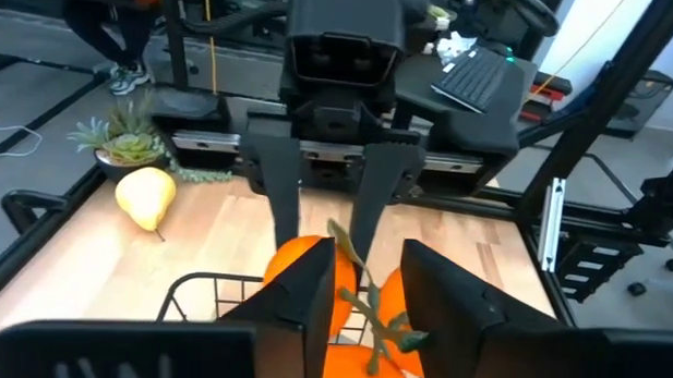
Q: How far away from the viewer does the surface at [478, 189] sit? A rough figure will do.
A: 9 inches or so.
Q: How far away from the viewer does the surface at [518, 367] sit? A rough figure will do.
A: 2 inches or so.
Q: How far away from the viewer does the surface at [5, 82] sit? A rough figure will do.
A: 102 inches or so.
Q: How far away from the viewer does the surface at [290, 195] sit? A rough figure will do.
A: 7 inches or so.
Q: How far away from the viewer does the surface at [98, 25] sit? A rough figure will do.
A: 99 inches or so.
